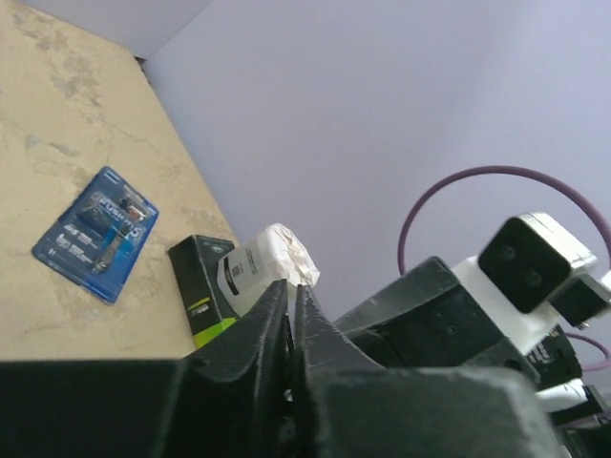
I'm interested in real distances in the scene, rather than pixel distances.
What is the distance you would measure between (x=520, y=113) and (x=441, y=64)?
16.1 centimetres

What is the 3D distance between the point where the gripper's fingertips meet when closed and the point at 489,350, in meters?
0.098

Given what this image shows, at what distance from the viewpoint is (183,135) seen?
81.7cm

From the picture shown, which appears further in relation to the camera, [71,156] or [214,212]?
[214,212]

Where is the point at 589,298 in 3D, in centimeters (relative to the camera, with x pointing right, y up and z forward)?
(13.4, -3.2, 17.7)

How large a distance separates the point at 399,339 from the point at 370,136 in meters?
0.582

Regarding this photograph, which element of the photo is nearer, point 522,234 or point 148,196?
point 522,234

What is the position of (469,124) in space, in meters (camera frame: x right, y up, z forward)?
(0.281, 0.192, 0.659)

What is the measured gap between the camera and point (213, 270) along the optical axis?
21.37 inches

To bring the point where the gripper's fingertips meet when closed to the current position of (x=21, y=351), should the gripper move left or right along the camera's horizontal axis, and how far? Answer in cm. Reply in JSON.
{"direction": "left", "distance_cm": 25.2}

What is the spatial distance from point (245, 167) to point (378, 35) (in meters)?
0.362

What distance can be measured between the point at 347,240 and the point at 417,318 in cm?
56.2

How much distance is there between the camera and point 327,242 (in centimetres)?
76.0

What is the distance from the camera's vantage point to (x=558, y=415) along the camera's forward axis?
47.5cm

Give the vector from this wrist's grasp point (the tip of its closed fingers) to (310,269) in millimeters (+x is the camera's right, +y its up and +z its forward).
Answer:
(7, -31, 403)

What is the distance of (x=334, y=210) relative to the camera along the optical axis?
0.748 m

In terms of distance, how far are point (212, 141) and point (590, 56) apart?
0.701m

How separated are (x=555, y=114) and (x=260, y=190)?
0.555 meters

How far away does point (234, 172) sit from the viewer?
2.608 ft

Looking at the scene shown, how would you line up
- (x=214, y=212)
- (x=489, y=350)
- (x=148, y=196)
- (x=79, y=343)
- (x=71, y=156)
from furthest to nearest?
1. (x=214, y=212)
2. (x=148, y=196)
3. (x=71, y=156)
4. (x=79, y=343)
5. (x=489, y=350)

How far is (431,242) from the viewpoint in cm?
70.3

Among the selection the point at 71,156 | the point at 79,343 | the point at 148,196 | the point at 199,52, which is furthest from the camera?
the point at 199,52

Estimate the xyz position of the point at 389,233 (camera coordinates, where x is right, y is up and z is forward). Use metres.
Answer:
(0.151, -0.002, 0.725)

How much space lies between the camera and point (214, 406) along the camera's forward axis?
0.044 meters

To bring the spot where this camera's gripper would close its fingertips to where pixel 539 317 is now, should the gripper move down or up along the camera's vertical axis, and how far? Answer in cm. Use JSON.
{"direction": "down", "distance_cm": 2.1}

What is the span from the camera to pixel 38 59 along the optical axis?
524mm

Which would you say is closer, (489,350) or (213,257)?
(489,350)
